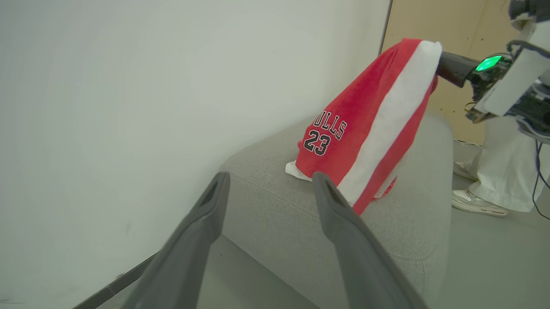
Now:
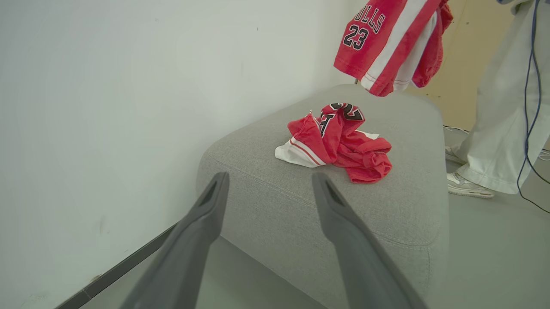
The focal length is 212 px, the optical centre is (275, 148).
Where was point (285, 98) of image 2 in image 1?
[297, 114]
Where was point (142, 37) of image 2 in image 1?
[171, 64]
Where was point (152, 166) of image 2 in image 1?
[174, 176]
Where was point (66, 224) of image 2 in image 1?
[99, 226]
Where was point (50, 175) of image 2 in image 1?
[89, 183]
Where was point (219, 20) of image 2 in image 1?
[238, 46]
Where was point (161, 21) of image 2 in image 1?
[188, 50]
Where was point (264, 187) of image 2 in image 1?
[274, 200]
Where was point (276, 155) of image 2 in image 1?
[287, 170]
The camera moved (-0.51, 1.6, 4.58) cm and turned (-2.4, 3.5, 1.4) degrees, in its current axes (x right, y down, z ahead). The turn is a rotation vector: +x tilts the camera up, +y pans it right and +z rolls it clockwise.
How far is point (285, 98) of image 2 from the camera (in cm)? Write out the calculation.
In image 1: (297, 114)
Lens distortion: small
Without the rotation = (297, 114) rotated by (2.4, -3.5, -1.4) degrees = (283, 105)
Shift in y = 105 - 98 = 7 px, too small to triangulate
Depth ≈ 91.7 cm
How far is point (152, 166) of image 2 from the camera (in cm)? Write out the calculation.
In image 1: (174, 176)
Lens distortion: small
Without the rotation = (174, 176) rotated by (2.4, -3.5, -1.4) degrees = (159, 170)
Shift in x = 159 - 152 = 7 px, too small to triangulate
Depth ≈ 52.8 cm
